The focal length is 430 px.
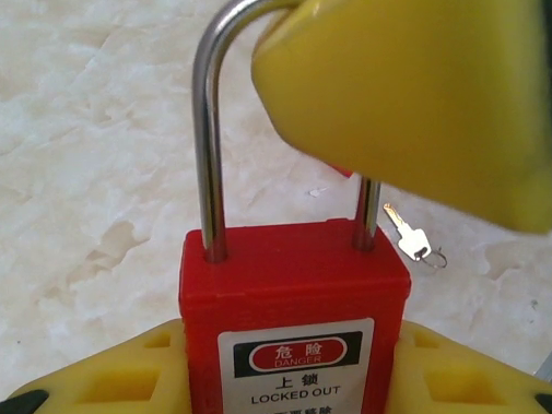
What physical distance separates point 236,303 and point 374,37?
44 mm

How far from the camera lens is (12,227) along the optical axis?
0.317 meters

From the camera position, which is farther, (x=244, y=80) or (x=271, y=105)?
(x=244, y=80)

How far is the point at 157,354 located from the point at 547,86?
0.068 meters

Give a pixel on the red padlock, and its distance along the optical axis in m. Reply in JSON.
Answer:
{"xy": [293, 297], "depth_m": 0.069}

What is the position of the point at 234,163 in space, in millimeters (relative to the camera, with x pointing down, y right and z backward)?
(-36, -34, -356)

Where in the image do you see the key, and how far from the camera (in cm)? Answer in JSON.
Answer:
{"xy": [412, 240], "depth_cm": 35.0}

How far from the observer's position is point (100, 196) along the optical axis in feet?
1.093

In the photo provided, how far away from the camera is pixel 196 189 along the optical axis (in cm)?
34.4

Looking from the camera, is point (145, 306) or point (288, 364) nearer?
point (288, 364)

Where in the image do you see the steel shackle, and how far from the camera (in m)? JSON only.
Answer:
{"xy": [209, 122], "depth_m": 0.062}

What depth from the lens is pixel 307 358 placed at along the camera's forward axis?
0.076 metres

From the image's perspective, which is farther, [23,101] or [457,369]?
[23,101]

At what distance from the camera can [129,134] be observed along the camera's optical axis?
1.162 ft

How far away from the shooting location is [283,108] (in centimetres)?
6.1

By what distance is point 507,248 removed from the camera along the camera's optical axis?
14.12 inches

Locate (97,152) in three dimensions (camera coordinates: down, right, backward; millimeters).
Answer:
(-44, -143, -345)

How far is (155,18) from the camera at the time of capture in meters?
0.399

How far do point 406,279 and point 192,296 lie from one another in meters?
0.035

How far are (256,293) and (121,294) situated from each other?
0.882ft
